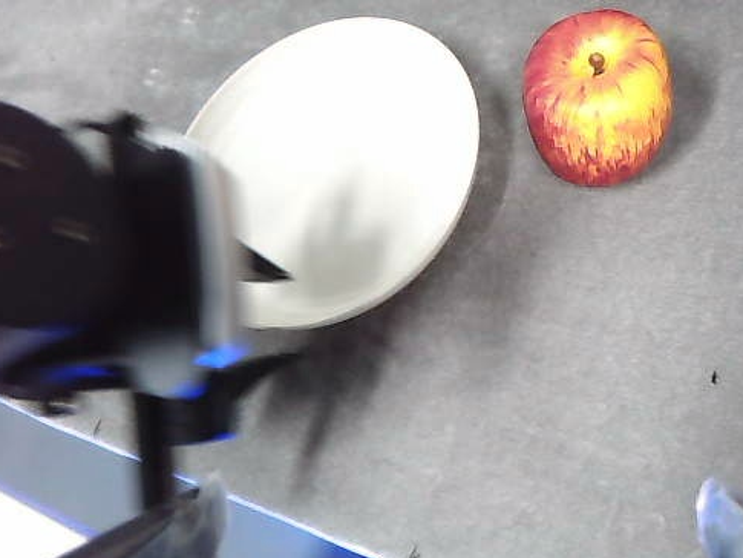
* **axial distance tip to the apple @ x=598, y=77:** 8 inches
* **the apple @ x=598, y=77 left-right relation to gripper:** Right
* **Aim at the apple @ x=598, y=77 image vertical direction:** Up
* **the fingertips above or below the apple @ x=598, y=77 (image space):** Below
